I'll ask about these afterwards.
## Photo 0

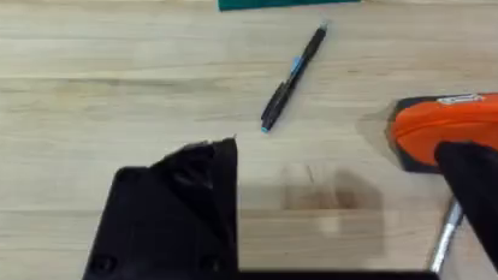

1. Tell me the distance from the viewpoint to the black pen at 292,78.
46.2 centimetres
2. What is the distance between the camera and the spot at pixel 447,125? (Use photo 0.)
37.8 centimetres
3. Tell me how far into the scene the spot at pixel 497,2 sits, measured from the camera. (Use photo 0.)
49.6 centimetres
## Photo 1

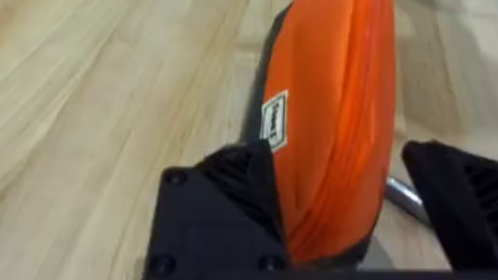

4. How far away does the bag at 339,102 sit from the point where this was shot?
18.5 centimetres
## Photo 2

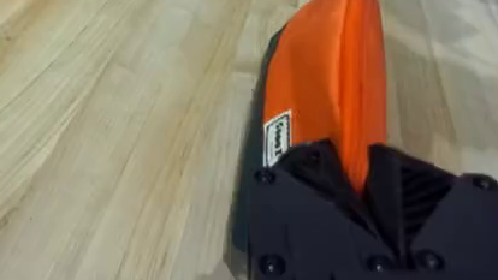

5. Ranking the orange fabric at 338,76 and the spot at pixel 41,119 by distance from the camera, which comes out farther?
the spot at pixel 41,119
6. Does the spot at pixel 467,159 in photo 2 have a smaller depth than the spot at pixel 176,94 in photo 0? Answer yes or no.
yes
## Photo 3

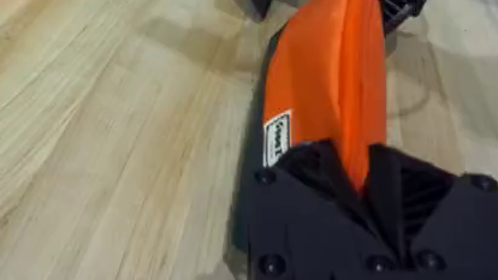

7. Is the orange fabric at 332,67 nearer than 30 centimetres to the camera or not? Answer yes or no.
yes
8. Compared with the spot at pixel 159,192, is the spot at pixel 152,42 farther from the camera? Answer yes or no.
yes
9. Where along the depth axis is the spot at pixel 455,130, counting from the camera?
34.7 centimetres
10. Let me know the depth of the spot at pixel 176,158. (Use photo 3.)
27.7 centimetres
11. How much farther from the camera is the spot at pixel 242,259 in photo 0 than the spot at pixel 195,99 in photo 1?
13.7 centimetres
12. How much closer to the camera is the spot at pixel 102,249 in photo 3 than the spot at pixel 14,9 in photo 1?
8.5 centimetres
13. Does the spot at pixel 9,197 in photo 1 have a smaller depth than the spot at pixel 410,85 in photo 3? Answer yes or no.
yes
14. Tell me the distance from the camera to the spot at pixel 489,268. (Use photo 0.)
44.1 centimetres
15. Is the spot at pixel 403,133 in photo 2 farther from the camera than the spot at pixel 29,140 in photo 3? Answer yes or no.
yes
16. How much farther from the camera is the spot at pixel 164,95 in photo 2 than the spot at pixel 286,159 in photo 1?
9.7 centimetres
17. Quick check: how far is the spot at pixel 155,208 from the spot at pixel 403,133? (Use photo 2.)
19.4 centimetres
